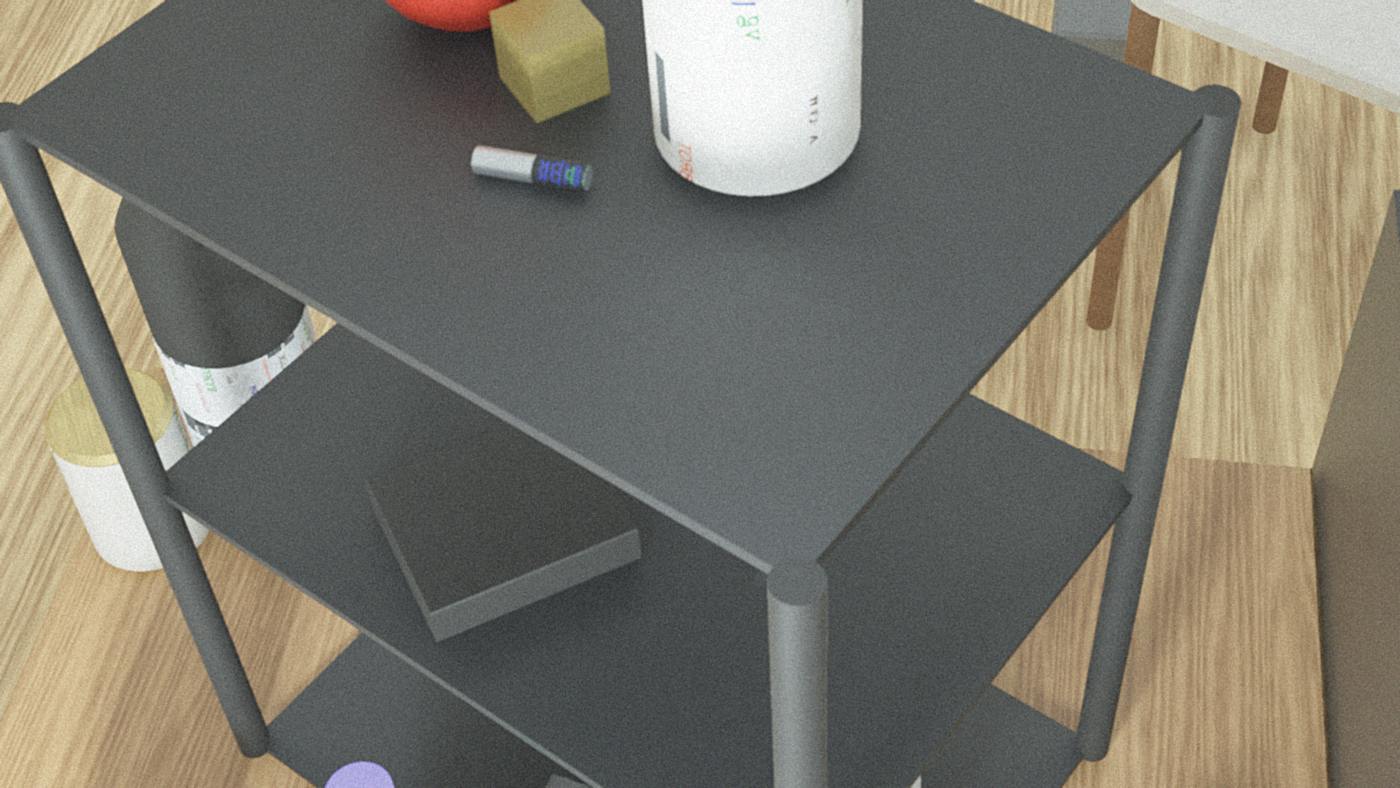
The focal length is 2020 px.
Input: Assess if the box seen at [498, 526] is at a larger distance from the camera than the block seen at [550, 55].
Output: Yep
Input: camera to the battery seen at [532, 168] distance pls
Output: About 74.0 centimetres
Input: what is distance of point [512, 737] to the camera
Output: About 113.0 centimetres
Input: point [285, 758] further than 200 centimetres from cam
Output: Nope
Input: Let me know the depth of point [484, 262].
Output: About 72.3 centimetres
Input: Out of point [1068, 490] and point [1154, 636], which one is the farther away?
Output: Point [1154, 636]
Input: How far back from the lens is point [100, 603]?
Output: About 121.1 centimetres
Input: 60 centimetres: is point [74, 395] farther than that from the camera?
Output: Yep
